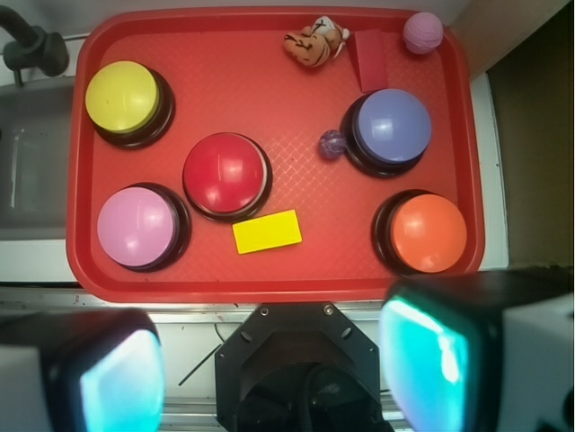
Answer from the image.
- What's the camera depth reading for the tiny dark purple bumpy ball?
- 276 millimeters
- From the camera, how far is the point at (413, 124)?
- 269 millimeters
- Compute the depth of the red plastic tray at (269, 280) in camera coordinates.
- 292 millimeters
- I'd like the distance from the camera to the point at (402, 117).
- 268 millimeters
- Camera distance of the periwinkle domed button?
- 268 millimeters
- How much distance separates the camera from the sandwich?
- not in this picture
